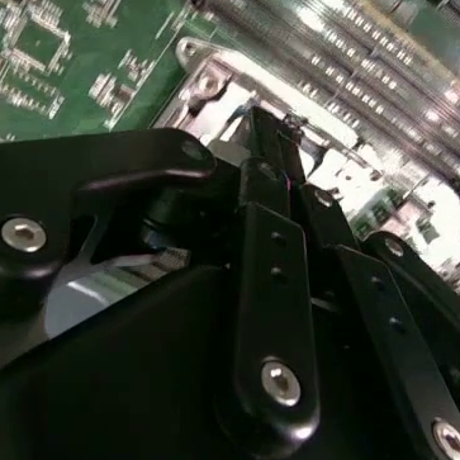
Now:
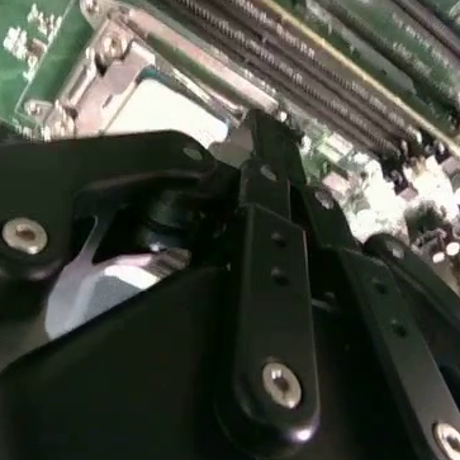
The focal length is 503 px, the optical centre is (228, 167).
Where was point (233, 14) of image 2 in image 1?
[326, 51]
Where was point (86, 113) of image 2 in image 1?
hidden
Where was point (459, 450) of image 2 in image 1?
on the gripper
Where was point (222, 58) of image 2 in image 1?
[311, 94]
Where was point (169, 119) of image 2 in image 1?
hidden
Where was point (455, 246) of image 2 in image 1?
out of view
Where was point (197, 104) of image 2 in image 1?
hidden
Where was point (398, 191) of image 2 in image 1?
out of view
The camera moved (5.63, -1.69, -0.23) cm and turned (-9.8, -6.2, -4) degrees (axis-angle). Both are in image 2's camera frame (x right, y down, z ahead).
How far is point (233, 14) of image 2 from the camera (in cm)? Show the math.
Match in image 1: (326, 51)
Lens distortion: small
Without the rotation = (326, 51) rotated by (9.8, 6.2, 4) degrees = (403, -39)
Parallax in x = 403 - 233 = 170 px
Pixels from centre = 403 - 228 = 175 px
Depth = (focal length · move right - pixels from centre · move ahead) / parallax = (503 · 5.63 - 175 · (-0.23)) / 170 = (2831.89 - (-40.25)) / 170 = 2872.14 / 170 = 16.9 cm
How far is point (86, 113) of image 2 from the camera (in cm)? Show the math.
Match in image 1: hidden, so can't triangulate
Depth by eye ≈ 19.8 cm
